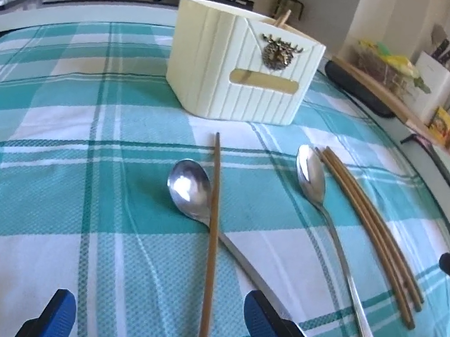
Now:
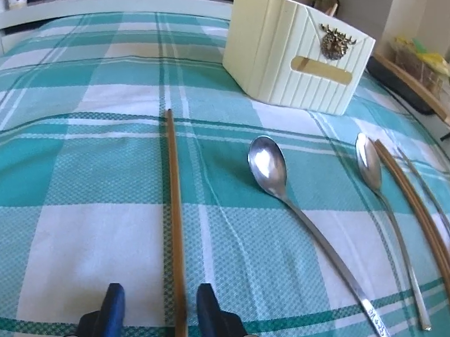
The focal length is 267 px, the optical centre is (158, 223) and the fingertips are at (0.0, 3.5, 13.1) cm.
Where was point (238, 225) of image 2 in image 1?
[153, 253]
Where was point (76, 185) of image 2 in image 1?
[5, 216]
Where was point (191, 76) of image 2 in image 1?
[130, 94]
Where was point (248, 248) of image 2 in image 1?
[162, 275]
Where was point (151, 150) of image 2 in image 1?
[77, 178]
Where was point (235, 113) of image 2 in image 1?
[168, 132]
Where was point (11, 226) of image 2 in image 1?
out of view
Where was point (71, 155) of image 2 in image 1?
[3, 185]
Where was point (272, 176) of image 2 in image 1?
[193, 199]
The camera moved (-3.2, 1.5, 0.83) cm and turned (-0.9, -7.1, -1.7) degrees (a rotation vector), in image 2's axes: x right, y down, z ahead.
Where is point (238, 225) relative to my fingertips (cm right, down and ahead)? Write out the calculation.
Match in image 1: (153, 253)
Lens distortion: small
With the camera's turn undone = (153, 253) rotated by (0.9, 7.1, 1.7) degrees = (185, 249)
Parallax in x = 185 - 238 = -53 px
Pixels from centre = 185 - 158 = 27 px
Depth = (focal length × move right - pixels from centre × move ahead) / parallax = (267 × (-3.2) - 27 × 0.83) / (-53) = (-854.4 - 22.41) / (-53) = -876.81 / (-53) = 16.5 cm
Right of the camera ≈ 5.1 cm
Down from the camera ≈ 0.1 cm
From the fingertips = (right, down, depth) - fingertips = (5.1, 0.1, 16.5) - (0.0, 3.5, 13.1) = (5.1, -3.4, 3.4) cm
Would closing now pinch that exact spot? no
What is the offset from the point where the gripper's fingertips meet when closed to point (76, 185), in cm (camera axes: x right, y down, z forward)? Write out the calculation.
Match in image 1: (5, 216)
Lens distortion: too large to triangulate
Depth ≈ 17.1 cm
Right of the camera ≈ -5.5 cm
Down from the camera ≈ -2.6 cm
From the fingertips = (right, down, depth) - fingertips = (-5.5, -2.6, 17.1) - (0.0, 3.5, 13.1) = (-5.5, -6.1, 4.0) cm
Would closing now pinch that exact spot? no
